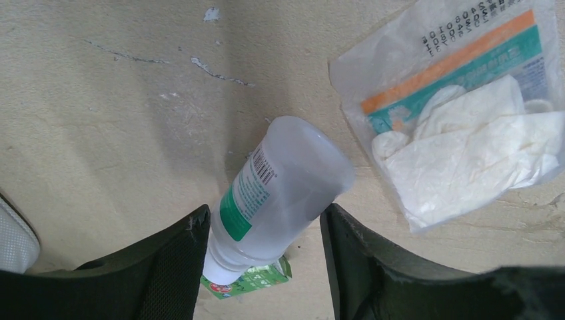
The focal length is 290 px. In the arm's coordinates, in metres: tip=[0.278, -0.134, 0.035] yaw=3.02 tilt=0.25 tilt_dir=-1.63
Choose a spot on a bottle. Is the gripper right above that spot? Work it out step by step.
Bottle: at (297, 173)
Where the gripper would land: (271, 211)
Gap right in the picture ≈ 0.012 m
Gap up in the picture ≈ 0.032 m
Picture right, in the arm's axes = (cos(yaw), sin(yaw)) = (cos(3.02), sin(3.02)) = (-0.993, 0.121)
Picture up, in the arm's axes = (-sin(yaw), cos(yaw)) = (-0.121, -0.993)
Move = gap right · picture right + gap up · picture up = 0.012 · (-0.993, 0.121) + 0.032 · (-0.121, -0.993) = (-0.016, -0.030) m
Goal = tip + move = (0.278, -0.134) + (-0.016, -0.030) = (0.262, -0.164) m
Distance to move = √((-0.016)² + (-0.030)²) = 0.034 m
Lined up (within 0.02 m)? 0.034 ≥ 0.02, so no
